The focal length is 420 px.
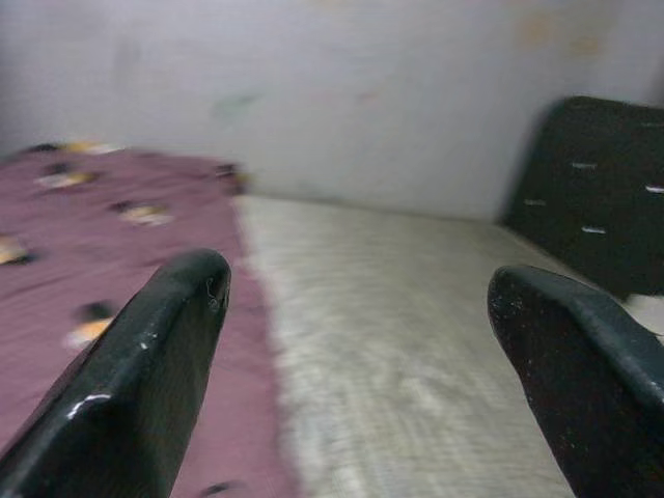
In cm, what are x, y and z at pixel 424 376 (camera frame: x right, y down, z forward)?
(16.1, 23.0, 75.7)

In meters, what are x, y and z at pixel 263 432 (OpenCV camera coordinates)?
(-0.092, 0.235, 0.537)

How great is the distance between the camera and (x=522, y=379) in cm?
8.8

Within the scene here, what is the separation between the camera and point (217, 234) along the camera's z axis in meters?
1.02

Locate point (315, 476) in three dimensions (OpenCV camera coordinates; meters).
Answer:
(-0.024, 0.290, 0.534)

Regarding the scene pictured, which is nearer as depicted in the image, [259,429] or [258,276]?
[259,429]

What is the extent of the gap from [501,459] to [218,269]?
671 mm

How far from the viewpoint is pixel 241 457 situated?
50.2 cm

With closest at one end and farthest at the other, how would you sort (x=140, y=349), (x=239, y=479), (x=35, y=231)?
(x=140, y=349) → (x=239, y=479) → (x=35, y=231)

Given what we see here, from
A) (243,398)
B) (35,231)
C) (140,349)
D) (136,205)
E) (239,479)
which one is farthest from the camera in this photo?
(136,205)

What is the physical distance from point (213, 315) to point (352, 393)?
62.9 centimetres

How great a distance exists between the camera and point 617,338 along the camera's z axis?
6.5cm

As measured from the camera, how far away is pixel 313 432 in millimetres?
594

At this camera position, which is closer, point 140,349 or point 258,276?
point 140,349

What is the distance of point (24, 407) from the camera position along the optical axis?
51.1cm

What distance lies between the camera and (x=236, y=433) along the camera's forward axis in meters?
0.53

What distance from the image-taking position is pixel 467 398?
72.8 cm

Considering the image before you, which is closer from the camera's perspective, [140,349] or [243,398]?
[140,349]

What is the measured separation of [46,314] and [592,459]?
780 mm

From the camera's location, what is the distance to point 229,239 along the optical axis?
1014mm

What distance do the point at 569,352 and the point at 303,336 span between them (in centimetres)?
73.1

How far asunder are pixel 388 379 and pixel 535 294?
26.85 inches

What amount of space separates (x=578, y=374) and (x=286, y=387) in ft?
2.07
